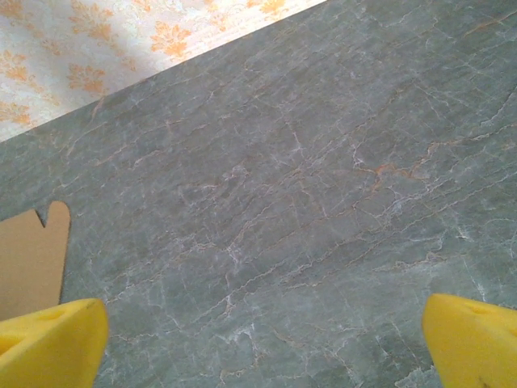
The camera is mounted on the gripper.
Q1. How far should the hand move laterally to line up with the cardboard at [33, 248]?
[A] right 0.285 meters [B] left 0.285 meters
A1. [B] left 0.285 meters

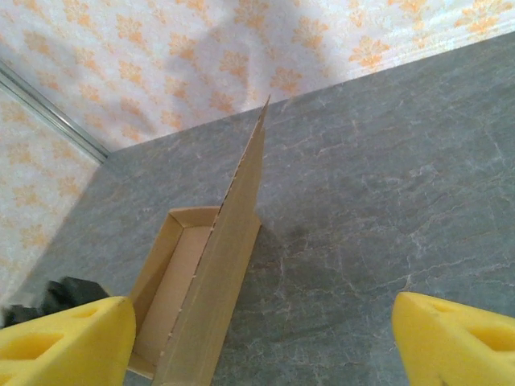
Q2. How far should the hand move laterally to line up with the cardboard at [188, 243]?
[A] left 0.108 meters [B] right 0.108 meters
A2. [A] left 0.108 meters

